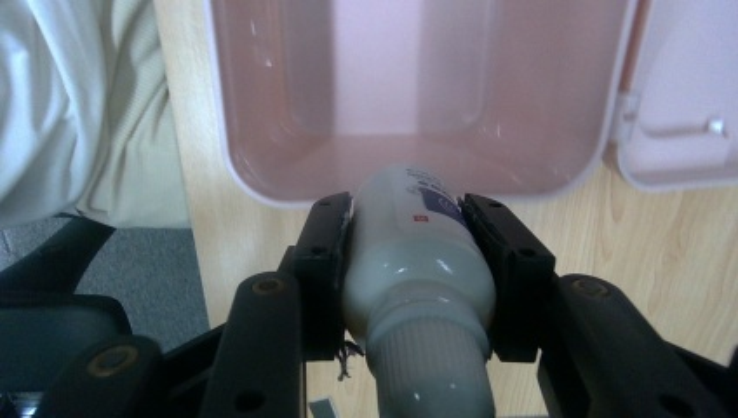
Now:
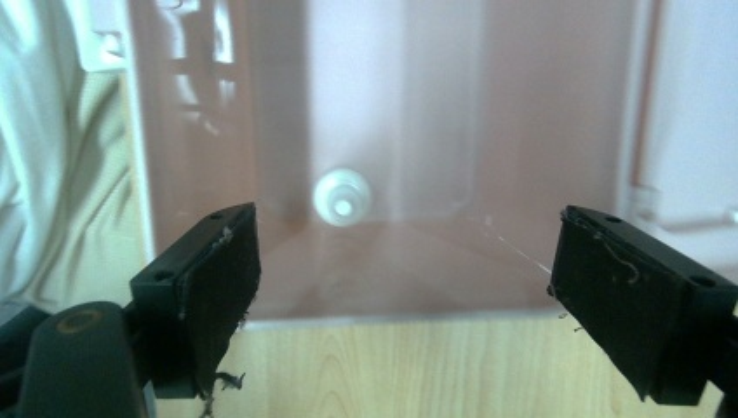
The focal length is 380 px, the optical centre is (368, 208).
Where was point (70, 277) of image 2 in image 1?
[116, 189]
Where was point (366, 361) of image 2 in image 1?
hidden
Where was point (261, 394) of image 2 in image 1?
hidden
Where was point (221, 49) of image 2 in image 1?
out of view
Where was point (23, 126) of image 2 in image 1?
[67, 44]
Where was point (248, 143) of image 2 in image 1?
[275, 61]
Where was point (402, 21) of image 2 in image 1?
out of view
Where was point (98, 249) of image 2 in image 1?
[139, 163]
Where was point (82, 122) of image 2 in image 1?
[116, 41]
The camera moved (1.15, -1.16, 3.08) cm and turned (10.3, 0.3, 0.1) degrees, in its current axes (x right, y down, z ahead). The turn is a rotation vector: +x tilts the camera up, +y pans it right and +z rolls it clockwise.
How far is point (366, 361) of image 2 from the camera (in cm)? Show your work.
Match in image 1: hidden, so can't triangulate
Depth by eye ≈ 27.4 cm
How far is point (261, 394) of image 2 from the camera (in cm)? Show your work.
Match in image 1: hidden, so can't triangulate
Depth by eye ≈ 27.3 cm
